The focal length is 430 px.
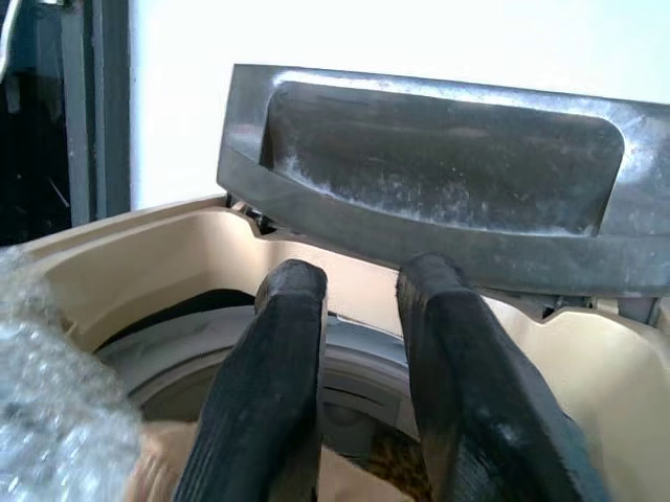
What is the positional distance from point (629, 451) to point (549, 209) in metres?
0.179

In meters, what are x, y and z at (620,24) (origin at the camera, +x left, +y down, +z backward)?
(-0.255, -0.201, -0.380)

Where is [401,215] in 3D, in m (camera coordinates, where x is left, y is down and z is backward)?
(-0.062, -0.030, -0.407)

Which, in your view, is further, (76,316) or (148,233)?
(148,233)

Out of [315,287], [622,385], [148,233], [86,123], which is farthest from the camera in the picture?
[86,123]

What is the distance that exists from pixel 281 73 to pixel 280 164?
9.4 centimetres

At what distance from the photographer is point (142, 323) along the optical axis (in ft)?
1.349

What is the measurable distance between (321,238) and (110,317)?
0.676 feet

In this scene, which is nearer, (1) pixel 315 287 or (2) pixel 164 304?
(1) pixel 315 287

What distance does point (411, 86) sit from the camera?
15.23 inches

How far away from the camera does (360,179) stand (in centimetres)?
42.7

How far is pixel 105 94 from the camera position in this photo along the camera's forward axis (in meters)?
0.681

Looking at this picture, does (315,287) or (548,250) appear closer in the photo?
(315,287)

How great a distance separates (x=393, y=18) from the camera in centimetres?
46.5

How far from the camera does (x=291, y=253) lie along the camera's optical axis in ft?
1.498

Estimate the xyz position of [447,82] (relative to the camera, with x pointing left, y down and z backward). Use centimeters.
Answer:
(-9.9, -14.8, -37.9)

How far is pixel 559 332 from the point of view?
12.88 inches

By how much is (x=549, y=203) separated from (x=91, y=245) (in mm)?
386

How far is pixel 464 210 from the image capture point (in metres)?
0.381

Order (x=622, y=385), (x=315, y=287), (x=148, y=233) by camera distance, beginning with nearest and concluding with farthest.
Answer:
(x=315, y=287) < (x=622, y=385) < (x=148, y=233)

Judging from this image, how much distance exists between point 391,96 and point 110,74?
508mm

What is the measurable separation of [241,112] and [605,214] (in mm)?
363

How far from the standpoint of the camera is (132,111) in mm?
715
